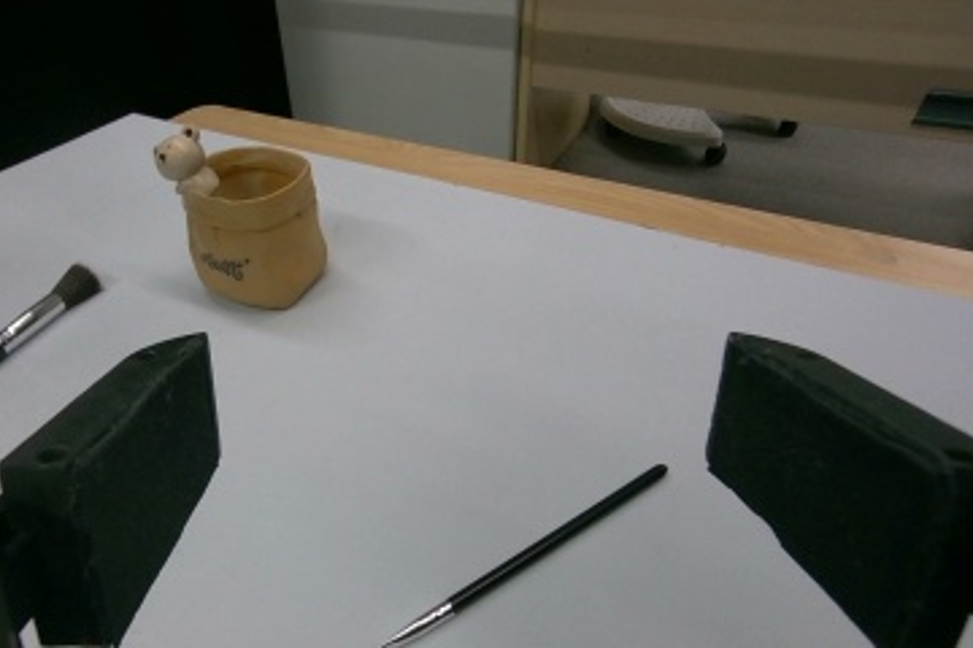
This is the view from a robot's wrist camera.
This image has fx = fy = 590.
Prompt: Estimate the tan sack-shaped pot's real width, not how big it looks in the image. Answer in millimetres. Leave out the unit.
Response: 74

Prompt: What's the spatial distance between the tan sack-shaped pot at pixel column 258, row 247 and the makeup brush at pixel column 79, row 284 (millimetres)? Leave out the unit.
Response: 137

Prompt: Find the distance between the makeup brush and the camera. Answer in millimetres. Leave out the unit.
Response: 380

